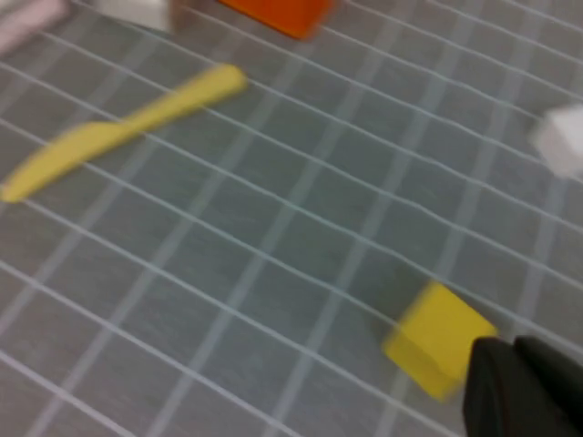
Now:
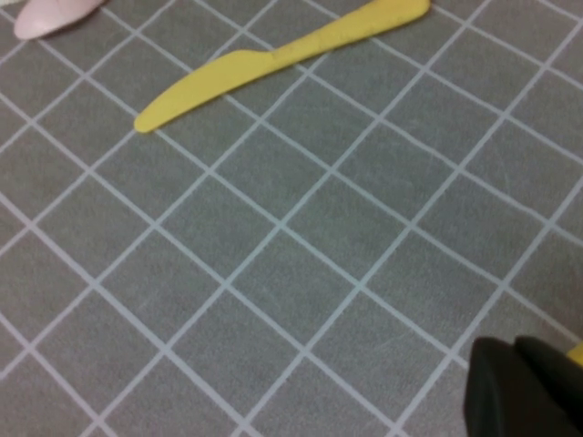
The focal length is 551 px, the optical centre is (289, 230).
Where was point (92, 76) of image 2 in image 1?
out of view
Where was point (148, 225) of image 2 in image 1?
[31, 285]
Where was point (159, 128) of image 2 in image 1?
[27, 197]
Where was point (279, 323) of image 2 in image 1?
[165, 352]
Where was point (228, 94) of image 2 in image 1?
[87, 162]
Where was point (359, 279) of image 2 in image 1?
[231, 306]
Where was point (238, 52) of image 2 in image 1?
[92, 126]
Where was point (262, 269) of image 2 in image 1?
[143, 308]
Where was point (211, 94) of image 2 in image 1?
[72, 163]
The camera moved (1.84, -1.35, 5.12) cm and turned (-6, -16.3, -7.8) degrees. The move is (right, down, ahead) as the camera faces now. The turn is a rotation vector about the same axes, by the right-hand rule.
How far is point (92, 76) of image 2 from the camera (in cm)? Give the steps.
In image 1: out of view, so can't triangulate
Estimated depth ≈ 31.4 cm
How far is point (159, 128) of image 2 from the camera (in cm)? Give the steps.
In image 1: (27, 197)
Lens distortion: small
Without the rotation = (27, 197) rotated by (6, 16.3, 7.8) degrees = (208, 121)
Shift in x = 208 - 159 = 49 px
Pixels from centre = 208 - 289 = -81 px
Depth = (focal length * move right - pixels from centre * move ahead) / shift = (551 * 1.84 - (-81) * 5.12) / 49 = (1013.84 - (-414.72)) / 49 = 1428.56 / 49 = 29.2 cm
